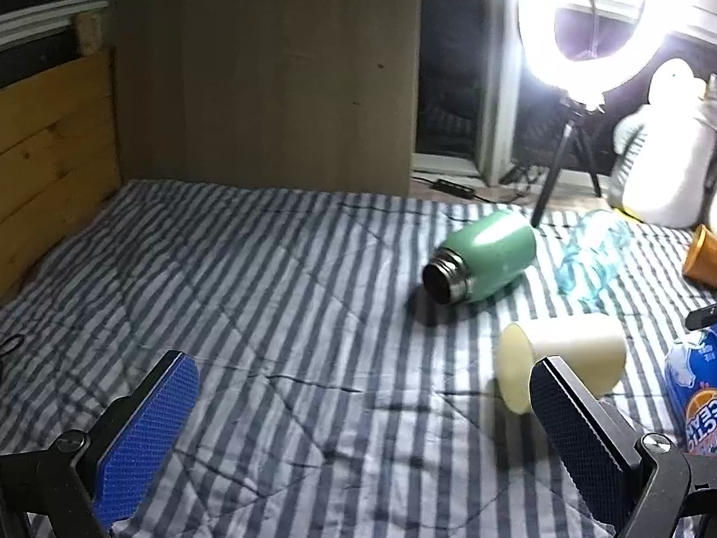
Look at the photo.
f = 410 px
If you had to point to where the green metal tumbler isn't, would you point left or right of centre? left
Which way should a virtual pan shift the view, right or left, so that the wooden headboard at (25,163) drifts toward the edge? right
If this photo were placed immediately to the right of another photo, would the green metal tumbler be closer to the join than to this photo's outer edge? no
